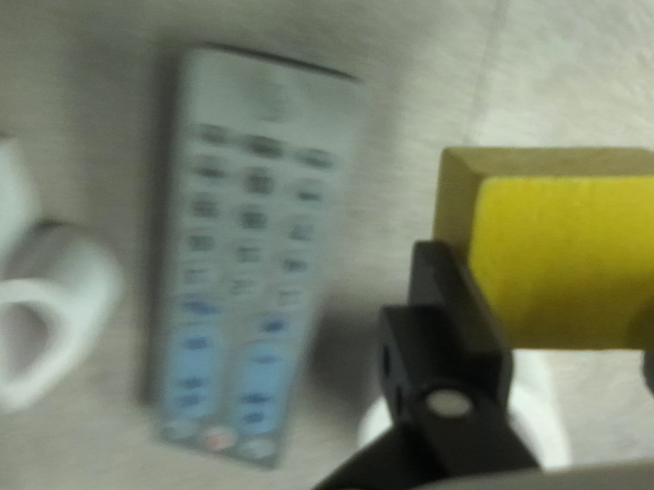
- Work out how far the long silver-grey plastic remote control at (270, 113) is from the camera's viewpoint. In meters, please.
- about 0.225 meters
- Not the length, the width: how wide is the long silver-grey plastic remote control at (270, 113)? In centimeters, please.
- about 4.9 centimeters
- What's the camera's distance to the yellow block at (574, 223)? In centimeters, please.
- about 13.7 centimeters
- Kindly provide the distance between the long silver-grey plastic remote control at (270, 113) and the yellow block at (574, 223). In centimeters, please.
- about 10.8 centimeters
